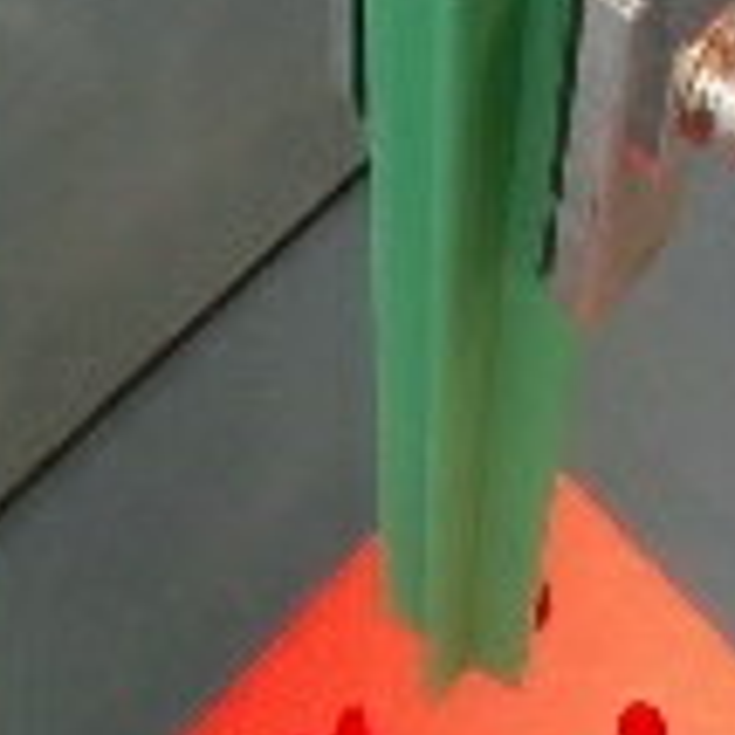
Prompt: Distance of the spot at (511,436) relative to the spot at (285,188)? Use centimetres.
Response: ~32.6 centimetres

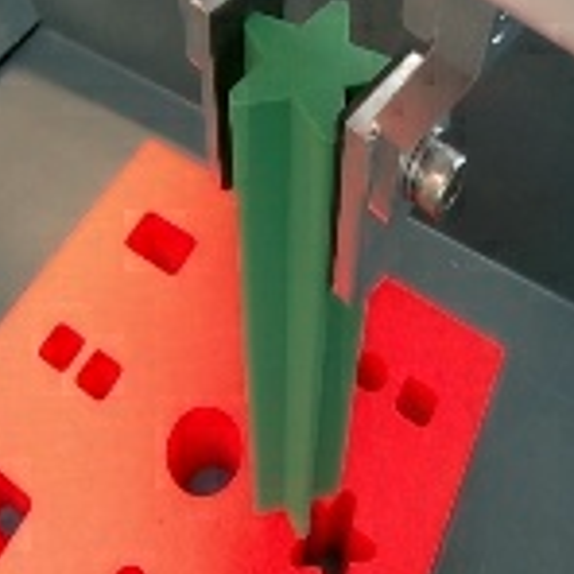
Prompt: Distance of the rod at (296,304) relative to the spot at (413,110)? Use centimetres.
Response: ~5.8 centimetres

